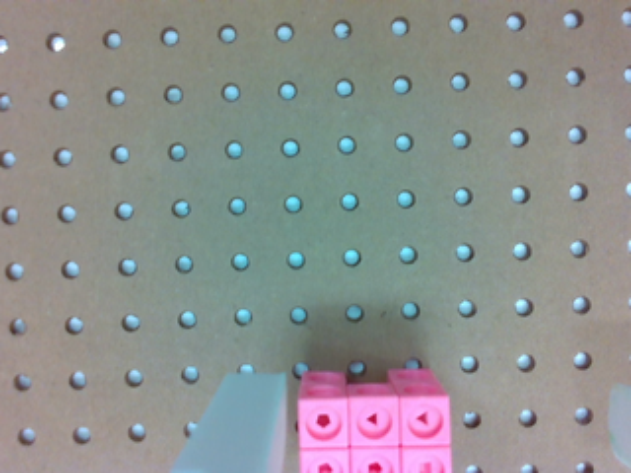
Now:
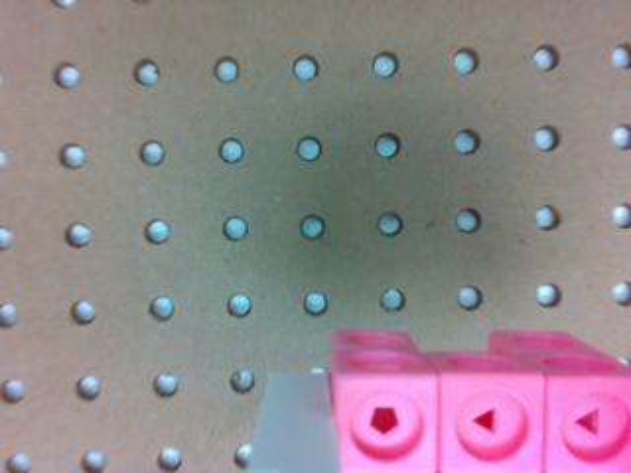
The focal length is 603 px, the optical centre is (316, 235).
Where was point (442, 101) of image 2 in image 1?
[390, 226]
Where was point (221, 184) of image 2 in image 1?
[233, 286]
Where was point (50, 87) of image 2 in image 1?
[111, 219]
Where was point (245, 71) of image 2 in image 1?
[249, 207]
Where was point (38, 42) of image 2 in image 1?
[102, 187]
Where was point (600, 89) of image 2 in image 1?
[503, 218]
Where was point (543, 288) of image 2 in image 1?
[465, 358]
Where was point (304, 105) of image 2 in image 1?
[292, 230]
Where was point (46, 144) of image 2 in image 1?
[108, 259]
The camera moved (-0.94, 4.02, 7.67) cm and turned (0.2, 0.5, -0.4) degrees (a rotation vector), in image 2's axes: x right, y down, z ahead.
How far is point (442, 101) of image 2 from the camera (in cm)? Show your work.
In image 1: (390, 226)
Lens distortion: small
With the camera's turn undone = (390, 226) rotated by (-0.2, -0.5, 0.4) degrees = (385, 229)
Shift in y = 229 - 101 = 128 px
Pixels from centre = 229 - 235 = -6 px
Depth = (focal length · move down - pixels from centre · move ahead) / shift = (603 · 4.02 - (-6) · 7.67) / 128 = (2424.06 - (-46.02)) / 128 = 2470.08 / 128 = 19.3 cm
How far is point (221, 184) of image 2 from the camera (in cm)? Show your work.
In image 1: (233, 286)
Lens distortion: small
With the camera's turn undone = (233, 286) rotated by (-0.2, -0.5, 0.4) degrees = (227, 288)
Shift in y = 288 - 184 = 104 px
Pixels from centre = 288 - 235 = 53 px
Depth = (focal length · move down - pixels from centre · move ahead) / shift = (603 · 4.02 - 53 · 7.67) / 104 = (2424.06 - 406.51) / 104 = 2017.55 / 104 = 19.4 cm
